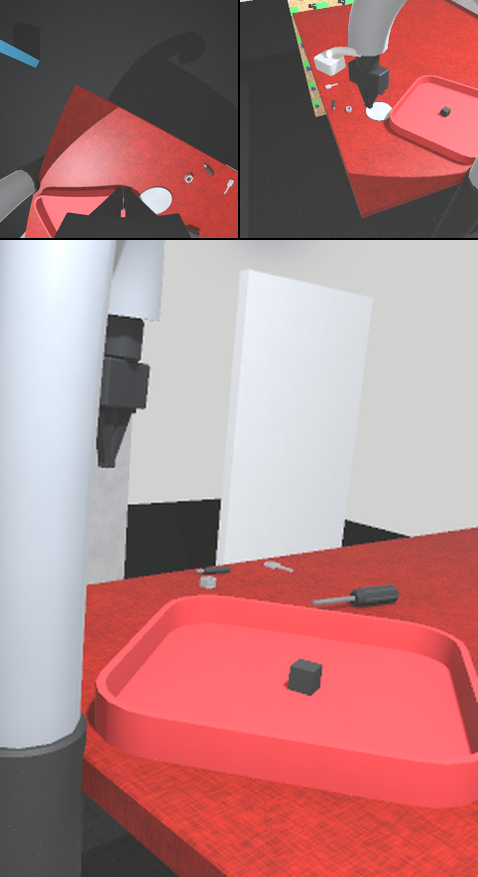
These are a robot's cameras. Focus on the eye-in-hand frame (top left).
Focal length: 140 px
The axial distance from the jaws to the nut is 5.7 inches.
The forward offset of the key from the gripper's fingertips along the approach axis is 5.5 inches.
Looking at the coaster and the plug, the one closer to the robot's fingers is the coaster.
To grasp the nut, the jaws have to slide right.
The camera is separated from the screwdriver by 11.5 inches.
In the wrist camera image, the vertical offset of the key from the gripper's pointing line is 4.6 inches down.
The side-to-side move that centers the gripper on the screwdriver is 8.4 inches right.
